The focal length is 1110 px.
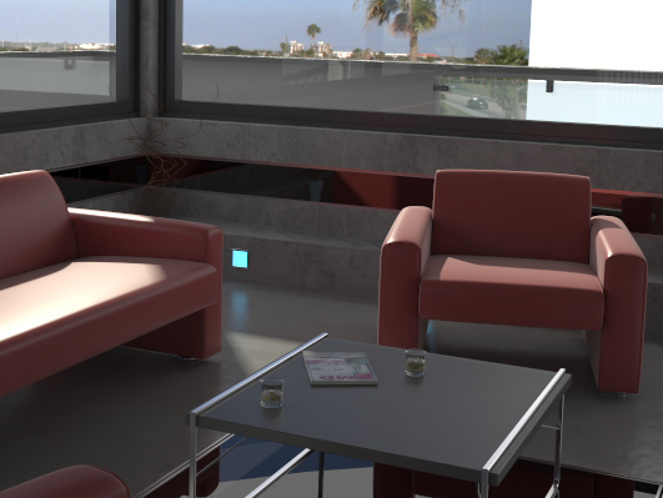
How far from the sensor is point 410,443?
3.29 m

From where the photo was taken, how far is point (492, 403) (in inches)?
144

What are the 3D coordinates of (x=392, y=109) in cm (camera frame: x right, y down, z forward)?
(39, -89, 702)

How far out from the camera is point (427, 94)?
6.91m

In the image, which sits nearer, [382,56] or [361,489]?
[361,489]

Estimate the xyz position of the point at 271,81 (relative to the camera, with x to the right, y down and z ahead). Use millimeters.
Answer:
(-400, -1117, 7331)

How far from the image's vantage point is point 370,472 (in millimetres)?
4156

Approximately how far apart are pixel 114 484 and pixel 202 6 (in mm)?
5514

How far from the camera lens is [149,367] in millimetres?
5276

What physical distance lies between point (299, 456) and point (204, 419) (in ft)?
2.88

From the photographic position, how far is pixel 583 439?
14.9 ft

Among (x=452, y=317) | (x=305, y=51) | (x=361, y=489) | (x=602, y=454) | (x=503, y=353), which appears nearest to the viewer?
(x=361, y=489)

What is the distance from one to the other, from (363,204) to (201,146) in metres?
1.22

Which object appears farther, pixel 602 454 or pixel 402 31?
pixel 402 31

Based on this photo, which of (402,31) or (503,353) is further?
(402,31)

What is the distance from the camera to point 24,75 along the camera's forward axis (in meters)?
6.52

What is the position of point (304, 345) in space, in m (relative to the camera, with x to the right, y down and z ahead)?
(-0.10, 0.36, 4.19)

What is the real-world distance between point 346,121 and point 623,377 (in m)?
2.79

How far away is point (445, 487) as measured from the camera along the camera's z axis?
13.3 ft

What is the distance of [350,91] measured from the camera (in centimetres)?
712

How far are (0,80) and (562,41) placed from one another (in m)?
3.31

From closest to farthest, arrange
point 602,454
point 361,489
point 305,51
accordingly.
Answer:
point 361,489, point 602,454, point 305,51

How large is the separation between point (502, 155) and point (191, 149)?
2.14m
